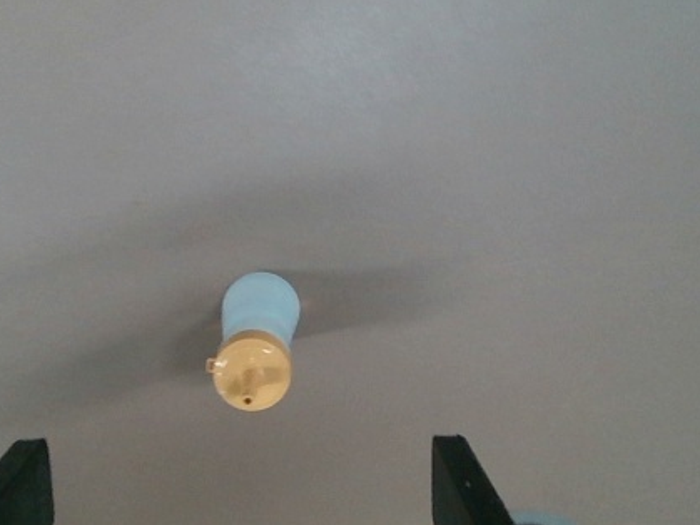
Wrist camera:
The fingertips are 426 mm off the work surface.
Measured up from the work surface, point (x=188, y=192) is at 0 mm.
